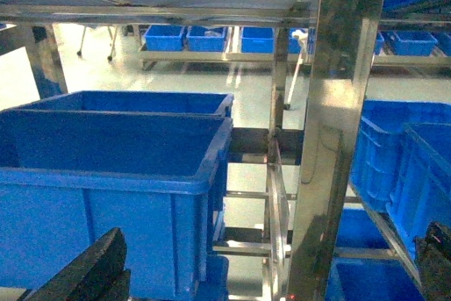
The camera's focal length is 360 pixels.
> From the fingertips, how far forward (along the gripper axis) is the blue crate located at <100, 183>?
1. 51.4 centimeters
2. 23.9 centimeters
2
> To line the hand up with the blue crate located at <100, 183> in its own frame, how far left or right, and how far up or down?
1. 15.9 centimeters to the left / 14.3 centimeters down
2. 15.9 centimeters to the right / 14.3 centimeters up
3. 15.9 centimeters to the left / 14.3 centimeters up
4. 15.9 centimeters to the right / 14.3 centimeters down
1
